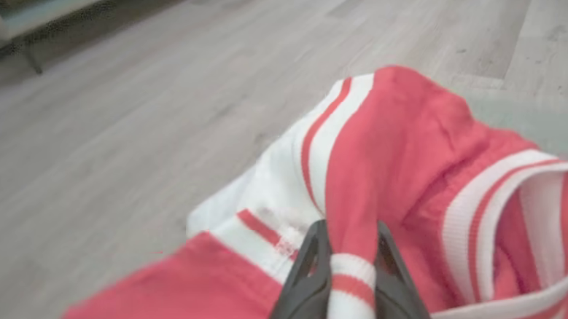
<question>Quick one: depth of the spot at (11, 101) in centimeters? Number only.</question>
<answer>133.8</answer>
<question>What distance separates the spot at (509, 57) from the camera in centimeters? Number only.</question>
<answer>101.3</answer>
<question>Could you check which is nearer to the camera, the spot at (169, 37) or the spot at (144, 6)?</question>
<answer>spot at (169, 37)</answer>
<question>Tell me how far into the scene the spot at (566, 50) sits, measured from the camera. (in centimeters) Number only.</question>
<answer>99.4</answer>
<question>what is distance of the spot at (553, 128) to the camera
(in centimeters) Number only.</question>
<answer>20.2</answer>
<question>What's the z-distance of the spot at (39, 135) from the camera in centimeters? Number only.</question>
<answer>112.2</answer>
